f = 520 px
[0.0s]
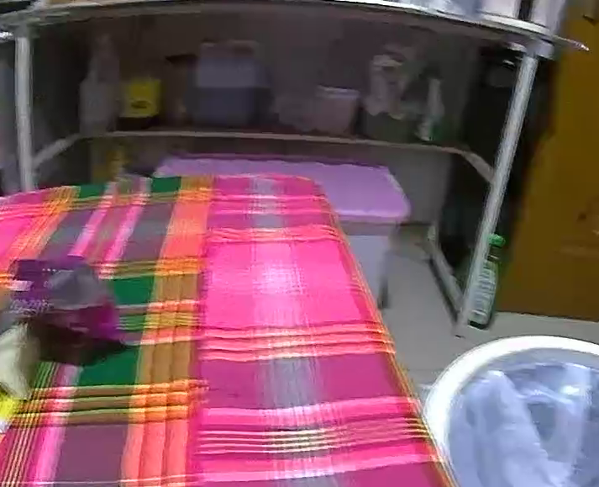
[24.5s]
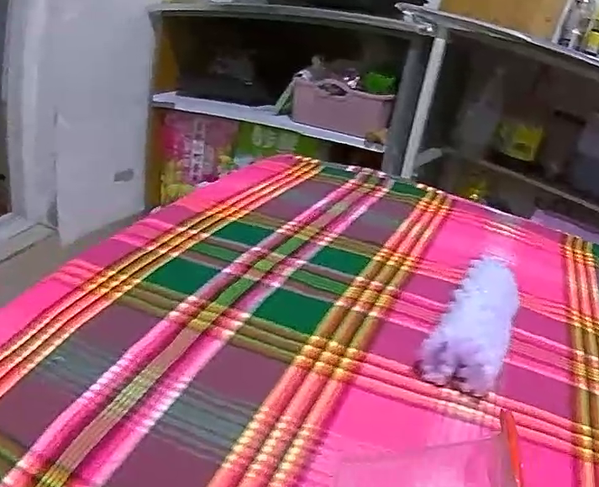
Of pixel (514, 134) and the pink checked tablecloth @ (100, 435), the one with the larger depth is pixel (514, 134).
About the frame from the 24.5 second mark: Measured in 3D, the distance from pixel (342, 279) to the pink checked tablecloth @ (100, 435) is 0.184 m.
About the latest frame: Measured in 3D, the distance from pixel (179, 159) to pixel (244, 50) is 0.343 m.
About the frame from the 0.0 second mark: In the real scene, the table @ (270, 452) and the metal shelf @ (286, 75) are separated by 1.261 m, point to point.
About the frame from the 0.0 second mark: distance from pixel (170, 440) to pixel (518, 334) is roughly 1.170 m
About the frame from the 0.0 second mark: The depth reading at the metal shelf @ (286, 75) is 1.344 m.
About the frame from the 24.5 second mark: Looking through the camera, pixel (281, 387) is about 0.230 m away.
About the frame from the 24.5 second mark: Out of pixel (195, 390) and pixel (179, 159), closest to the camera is pixel (195, 390).
